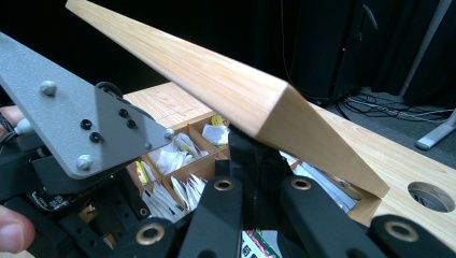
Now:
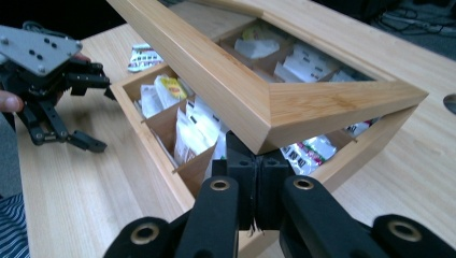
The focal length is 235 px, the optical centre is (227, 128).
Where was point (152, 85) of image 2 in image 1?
hidden
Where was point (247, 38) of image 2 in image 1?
[216, 123]
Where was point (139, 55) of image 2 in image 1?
hidden
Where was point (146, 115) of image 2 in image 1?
hidden
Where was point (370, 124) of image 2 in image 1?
hidden
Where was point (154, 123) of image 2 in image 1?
hidden
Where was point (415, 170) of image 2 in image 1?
out of view
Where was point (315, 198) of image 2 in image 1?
on the gripper
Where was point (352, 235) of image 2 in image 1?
on the gripper
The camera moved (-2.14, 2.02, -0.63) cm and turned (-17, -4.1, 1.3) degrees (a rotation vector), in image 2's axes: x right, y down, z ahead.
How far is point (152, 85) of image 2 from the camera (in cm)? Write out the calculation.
Match in image 1: hidden, so can't triangulate
Depth by eye ~ 28.3 cm
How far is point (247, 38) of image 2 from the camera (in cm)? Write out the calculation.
Match in image 1: (216, 123)
Lens distortion: small
Without the rotation = (216, 123) rotated by (17, 4.1, -1.3) degrees = (232, 51)
Disparity in x = 232 - 247 = -15 px
Pixels from centre = 232 - 227 = 5 px
Depth = (focal length * move right - pixels from centre * move ahead) / disparity = (235 * (-2.14) - 5 * (-0.63)) / (-15) = (-502.9 - (-3.15)) / (-15) = -499.75 / (-15) = 33.3 cm
